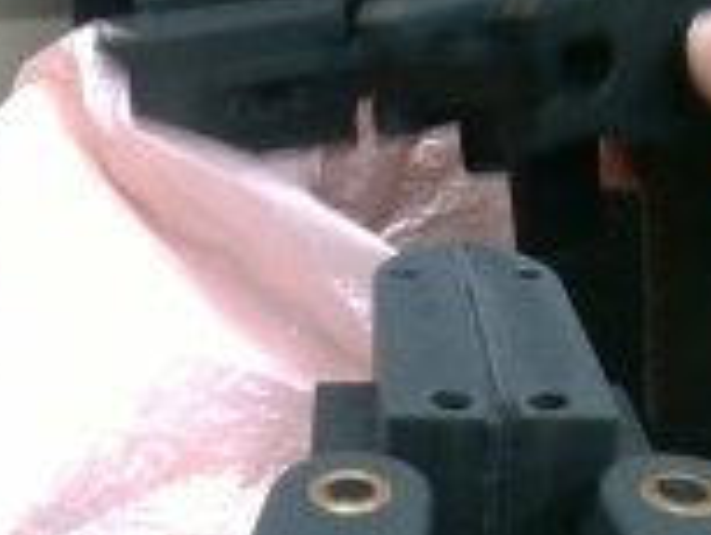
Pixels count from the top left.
- Let me check the distance from the spot at pixel (611, 2) to the spot at pixel (16, 34). [centimeters]
- Around 163.9 centimeters.
- Let me check the distance from the spot at pixel (243, 216) to the spot at pixel (476, 528). [centimeters]
- Around 8.4 centimeters.
- Let me check the distance from the spot at pixel (611, 448) to the spot at pixel (48, 39). [centimeters]
- Around 173.7 centimeters.
- What's the difference between how far the spot at pixel (457, 290) is and how far the spot at pixel (476, 528) is from the camera? [centimeters]
- It's 2.7 centimeters farther away.
- Next: the spot at pixel (243, 216) or the spot at pixel (16, 34), which is closer to the camera?
- The spot at pixel (243, 216) is closer.
